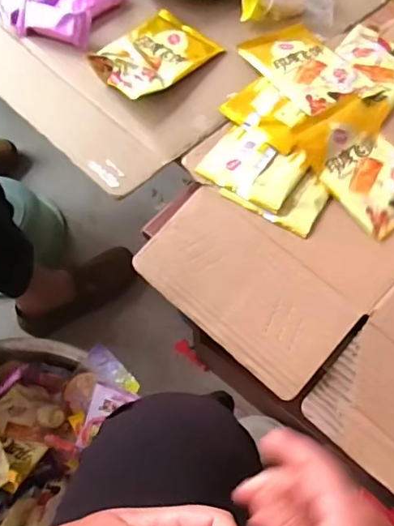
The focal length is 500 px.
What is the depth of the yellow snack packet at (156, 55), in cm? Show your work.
Edge pixels: (106, 84), (195, 29)
Real size ~ 12.5 cm
Apparent size = sqrt((195 - 106)**2 + (84 - 29)**2) = 105 px
Depth = focal length * real size / apparent size = 500 * 12.5 / 105 = 59.5 cm
